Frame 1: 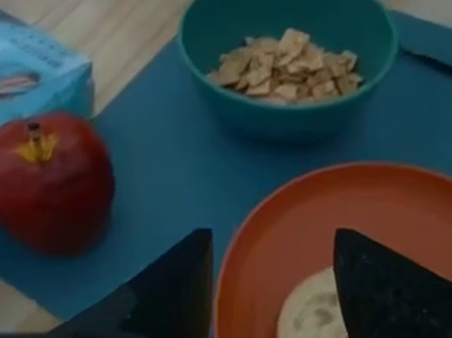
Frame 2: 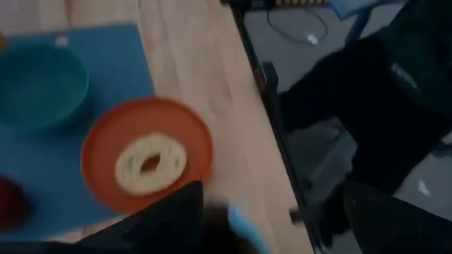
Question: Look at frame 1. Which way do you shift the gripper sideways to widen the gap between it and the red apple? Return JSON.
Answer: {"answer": "right"}

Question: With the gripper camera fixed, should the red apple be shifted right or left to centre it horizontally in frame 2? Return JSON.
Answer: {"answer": "right"}

